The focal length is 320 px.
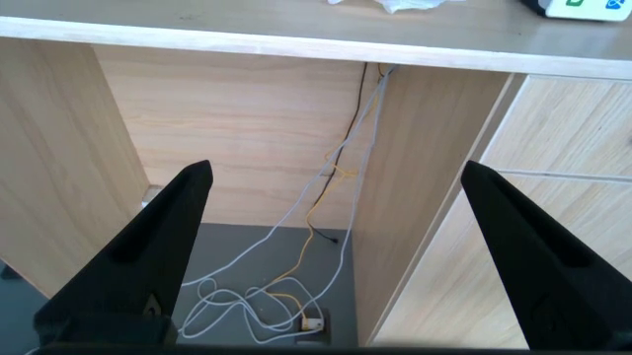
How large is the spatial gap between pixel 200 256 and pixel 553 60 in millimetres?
1281

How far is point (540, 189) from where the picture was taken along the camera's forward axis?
39.5cm

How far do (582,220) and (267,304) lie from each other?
3.289ft

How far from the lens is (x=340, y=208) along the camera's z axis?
1.31 m

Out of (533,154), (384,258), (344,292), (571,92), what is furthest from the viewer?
(344,292)

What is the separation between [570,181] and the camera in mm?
383

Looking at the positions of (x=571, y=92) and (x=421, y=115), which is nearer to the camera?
(x=571, y=92)

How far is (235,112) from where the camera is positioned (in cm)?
100.2

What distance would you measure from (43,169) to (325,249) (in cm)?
93.4

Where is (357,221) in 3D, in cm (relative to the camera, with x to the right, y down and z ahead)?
(14.9, 13.6, 123.6)

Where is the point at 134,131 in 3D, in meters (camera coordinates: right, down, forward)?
(-0.593, -0.174, 1.057)

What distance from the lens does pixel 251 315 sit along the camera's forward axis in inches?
45.86

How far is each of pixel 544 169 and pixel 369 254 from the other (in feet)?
2.26

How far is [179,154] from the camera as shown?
1.13 meters

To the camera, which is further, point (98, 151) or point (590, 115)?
point (98, 151)

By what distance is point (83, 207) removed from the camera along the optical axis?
2.898 ft

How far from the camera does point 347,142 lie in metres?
1.06

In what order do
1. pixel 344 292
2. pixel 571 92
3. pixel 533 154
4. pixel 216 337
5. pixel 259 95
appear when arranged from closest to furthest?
pixel 571 92 → pixel 533 154 → pixel 259 95 → pixel 216 337 → pixel 344 292

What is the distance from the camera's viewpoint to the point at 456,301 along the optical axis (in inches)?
28.41

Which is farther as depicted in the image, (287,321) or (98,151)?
(287,321)

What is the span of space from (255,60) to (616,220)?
81.3 cm

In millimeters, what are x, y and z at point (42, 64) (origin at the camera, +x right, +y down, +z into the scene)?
(-610, -269, 722)

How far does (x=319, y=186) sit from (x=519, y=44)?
0.96 metres
